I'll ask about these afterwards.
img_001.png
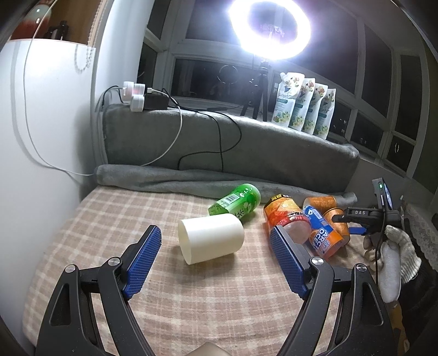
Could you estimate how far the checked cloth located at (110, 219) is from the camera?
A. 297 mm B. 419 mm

A. 297 mm

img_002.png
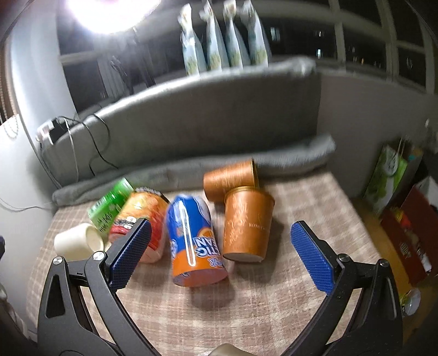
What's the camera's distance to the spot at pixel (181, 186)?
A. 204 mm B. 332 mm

B. 332 mm

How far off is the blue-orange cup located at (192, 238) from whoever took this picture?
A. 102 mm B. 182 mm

B. 182 mm

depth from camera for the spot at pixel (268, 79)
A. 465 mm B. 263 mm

B. 263 mm

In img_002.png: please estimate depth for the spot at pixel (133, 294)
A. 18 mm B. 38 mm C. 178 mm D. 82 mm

C. 178 mm

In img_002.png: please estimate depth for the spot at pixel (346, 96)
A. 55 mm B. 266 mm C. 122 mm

B. 266 mm

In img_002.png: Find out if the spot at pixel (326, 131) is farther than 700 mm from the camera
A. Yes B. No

B. No

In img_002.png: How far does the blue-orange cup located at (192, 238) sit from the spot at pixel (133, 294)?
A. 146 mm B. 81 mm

A. 146 mm

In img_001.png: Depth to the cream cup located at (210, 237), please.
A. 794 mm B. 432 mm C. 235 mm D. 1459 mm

C. 235 mm

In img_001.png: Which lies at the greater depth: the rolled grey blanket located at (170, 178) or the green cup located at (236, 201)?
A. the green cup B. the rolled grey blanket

B. the rolled grey blanket

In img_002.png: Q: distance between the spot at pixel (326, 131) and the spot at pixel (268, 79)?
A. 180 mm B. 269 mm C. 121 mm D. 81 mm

A. 180 mm

